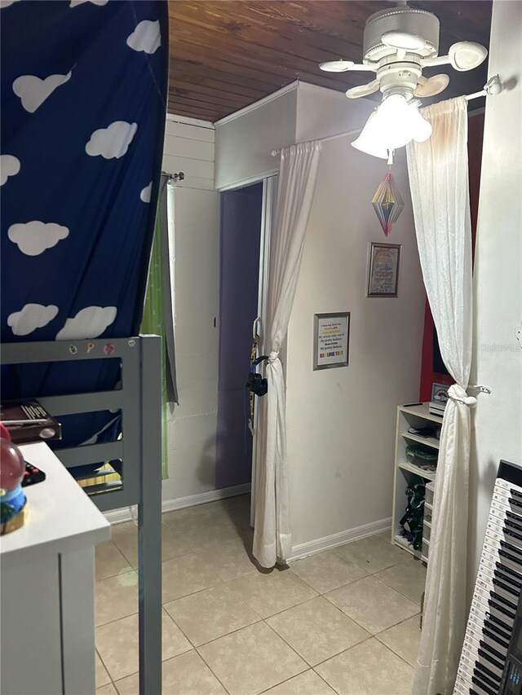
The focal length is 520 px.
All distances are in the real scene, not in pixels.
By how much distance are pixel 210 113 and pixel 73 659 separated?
3163 millimetres

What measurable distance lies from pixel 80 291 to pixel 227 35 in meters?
1.62

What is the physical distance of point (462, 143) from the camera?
176 cm

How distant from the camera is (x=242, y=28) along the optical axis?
6.89ft

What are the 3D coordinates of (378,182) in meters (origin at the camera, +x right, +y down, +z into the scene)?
(0.69, -0.96, 3.02)

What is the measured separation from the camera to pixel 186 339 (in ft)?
11.4

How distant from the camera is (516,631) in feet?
5.12

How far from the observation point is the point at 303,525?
2.99 m

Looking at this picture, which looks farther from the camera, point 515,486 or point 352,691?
point 352,691

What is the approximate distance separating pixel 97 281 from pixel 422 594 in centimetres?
235

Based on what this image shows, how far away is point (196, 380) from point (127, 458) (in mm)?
2422

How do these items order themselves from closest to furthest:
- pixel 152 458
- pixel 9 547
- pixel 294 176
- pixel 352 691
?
pixel 9 547 < pixel 152 458 < pixel 352 691 < pixel 294 176

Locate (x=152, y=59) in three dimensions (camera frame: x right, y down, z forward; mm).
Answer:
(-212, -567, 1015)

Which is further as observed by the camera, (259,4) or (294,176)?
(294,176)

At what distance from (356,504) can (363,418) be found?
1.78ft

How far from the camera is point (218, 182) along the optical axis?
11.3 feet

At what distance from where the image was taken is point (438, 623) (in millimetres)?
1869

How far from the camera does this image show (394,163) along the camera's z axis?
10.2 ft

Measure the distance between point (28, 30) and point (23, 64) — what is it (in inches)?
2.2

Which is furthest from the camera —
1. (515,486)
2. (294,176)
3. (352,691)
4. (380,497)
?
(380,497)

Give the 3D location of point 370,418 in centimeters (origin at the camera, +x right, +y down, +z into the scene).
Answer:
(68, 44, 321)

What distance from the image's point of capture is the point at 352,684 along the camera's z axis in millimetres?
2059
